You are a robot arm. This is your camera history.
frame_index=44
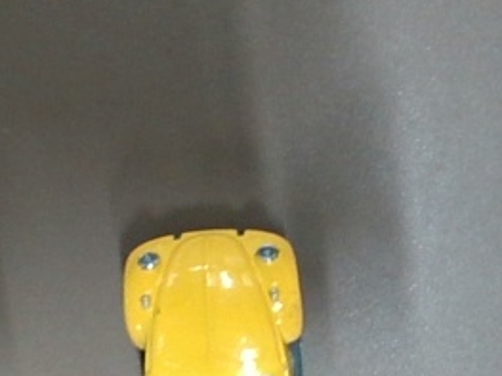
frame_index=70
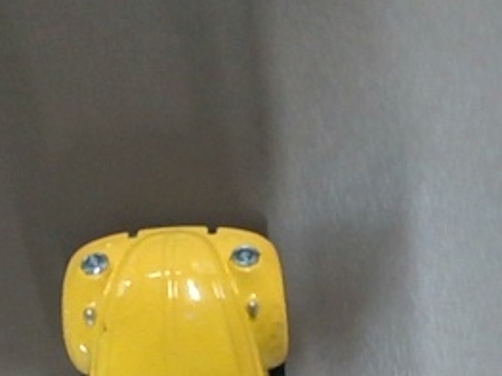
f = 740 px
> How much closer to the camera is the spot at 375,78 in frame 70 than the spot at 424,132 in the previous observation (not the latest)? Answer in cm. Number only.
4.2
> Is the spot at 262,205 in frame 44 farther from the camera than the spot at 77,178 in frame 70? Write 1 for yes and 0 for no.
1
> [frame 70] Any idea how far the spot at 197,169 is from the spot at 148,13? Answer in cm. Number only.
3.4
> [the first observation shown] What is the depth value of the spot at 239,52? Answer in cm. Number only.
19.7
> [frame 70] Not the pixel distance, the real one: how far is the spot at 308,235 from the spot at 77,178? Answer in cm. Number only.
5.2
